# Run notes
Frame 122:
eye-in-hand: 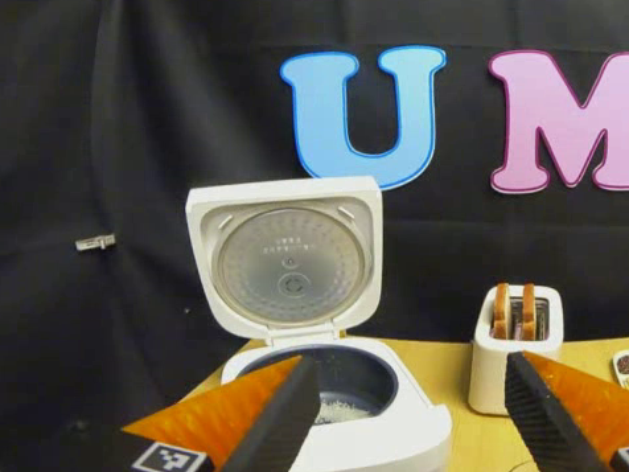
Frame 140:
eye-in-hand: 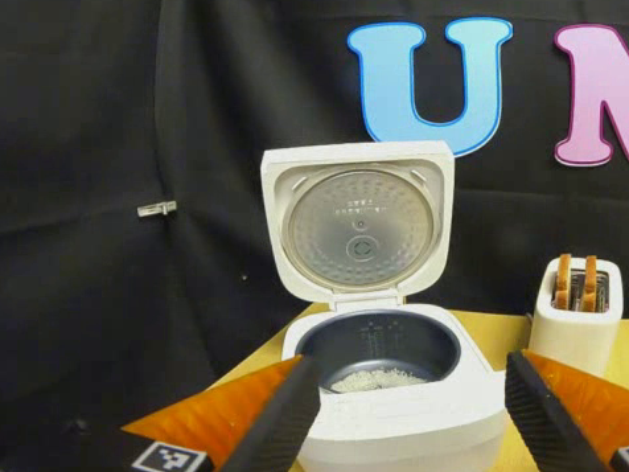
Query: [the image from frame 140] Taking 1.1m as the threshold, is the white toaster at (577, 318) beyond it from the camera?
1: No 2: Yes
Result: 1: No
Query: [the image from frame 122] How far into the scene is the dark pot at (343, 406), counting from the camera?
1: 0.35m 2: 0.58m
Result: 2: 0.58m
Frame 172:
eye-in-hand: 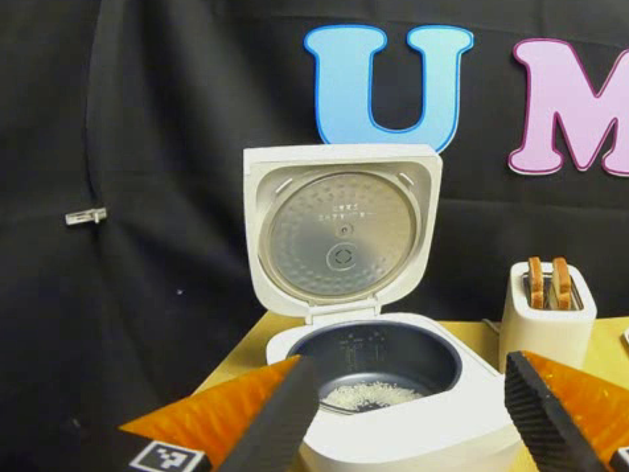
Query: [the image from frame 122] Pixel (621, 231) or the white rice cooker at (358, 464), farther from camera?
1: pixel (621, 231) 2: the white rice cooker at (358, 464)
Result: 1: pixel (621, 231)
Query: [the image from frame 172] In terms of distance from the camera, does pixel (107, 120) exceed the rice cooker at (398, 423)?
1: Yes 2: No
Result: 1: Yes
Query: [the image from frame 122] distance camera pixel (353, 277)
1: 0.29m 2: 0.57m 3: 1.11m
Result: 2: 0.57m
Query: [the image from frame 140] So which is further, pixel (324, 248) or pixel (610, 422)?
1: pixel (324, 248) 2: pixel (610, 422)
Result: 1: pixel (324, 248)
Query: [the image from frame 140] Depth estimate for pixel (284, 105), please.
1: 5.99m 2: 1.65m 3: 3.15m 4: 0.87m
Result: 4: 0.87m
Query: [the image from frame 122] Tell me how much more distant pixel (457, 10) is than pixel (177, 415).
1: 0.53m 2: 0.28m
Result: 1: 0.53m
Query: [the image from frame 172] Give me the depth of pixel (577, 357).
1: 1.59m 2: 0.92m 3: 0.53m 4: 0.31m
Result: 3: 0.53m
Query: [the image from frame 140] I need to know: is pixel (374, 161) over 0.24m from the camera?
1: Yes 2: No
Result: 1: Yes
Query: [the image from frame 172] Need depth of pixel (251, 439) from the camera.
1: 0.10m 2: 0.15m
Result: 1: 0.10m
